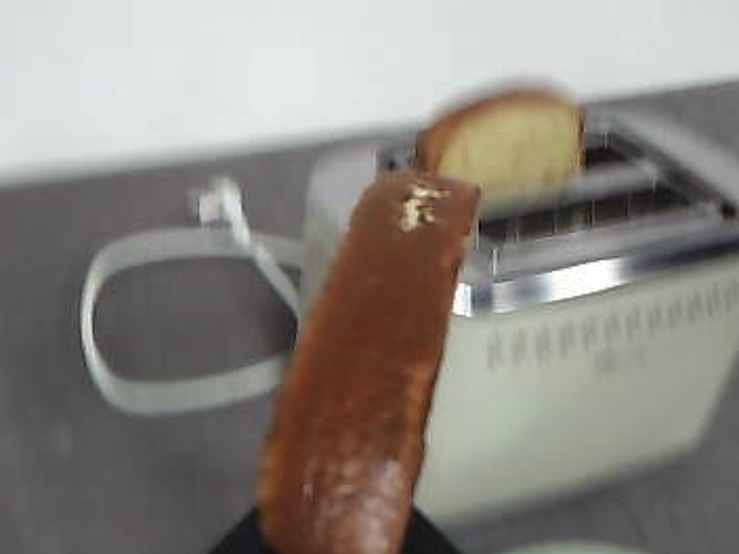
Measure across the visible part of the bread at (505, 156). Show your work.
Actual size ≈ 5.6 cm
Edges: (488, 96), (516, 193)
Apparent size = √((516 - 488)² + (193 - 96)²) = 101 px
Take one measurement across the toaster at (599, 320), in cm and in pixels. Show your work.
Actual size ≈ 24.2 cm
Edges: (536, 501), (670, 121)
Apparent size = √((670 - 536)² + (501 - 121)²) = 403 px
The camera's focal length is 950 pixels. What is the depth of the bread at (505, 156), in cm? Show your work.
Depth = focal length × actual size / apparent size = 950 × 5.6 / 101 = 52.7 cm
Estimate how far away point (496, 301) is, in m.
0.425
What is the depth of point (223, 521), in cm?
54.1
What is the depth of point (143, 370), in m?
0.640
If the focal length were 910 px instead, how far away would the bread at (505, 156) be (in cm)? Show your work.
Depth = focal length × actual size / apparent size = 910 × 5.6 / 101 = 50.5 cm
